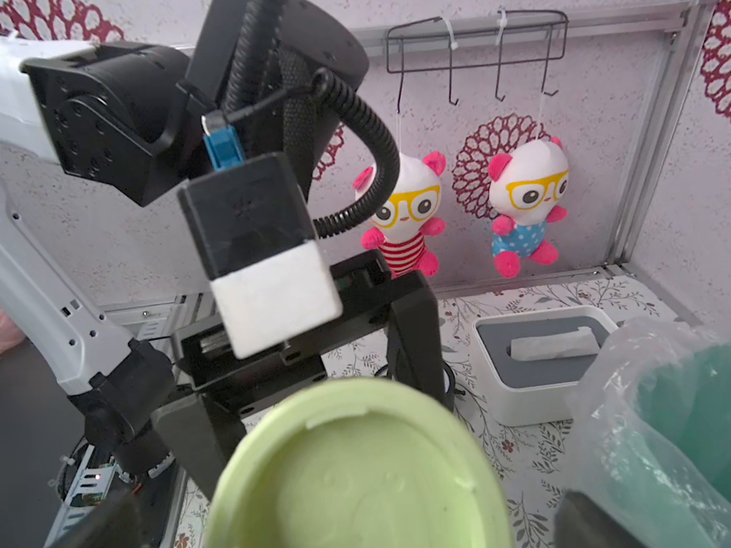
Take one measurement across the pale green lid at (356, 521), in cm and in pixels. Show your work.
Real span ≈ 7.0 cm
Edges: (208, 521), (508, 521)
Span in pixels = 508 − 208 = 300 px
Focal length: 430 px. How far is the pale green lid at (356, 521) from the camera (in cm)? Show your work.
Distance from the camera = focal length × real span / span in pixels = 430 × 7.0 / 300 = 10.0 cm
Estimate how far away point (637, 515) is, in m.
0.184
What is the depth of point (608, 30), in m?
0.591
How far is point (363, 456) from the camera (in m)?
0.107
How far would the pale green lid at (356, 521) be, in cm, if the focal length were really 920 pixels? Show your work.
Distance from the camera = focal length × real span / span in pixels = 920 × 7.0 / 300 = 21.5 cm
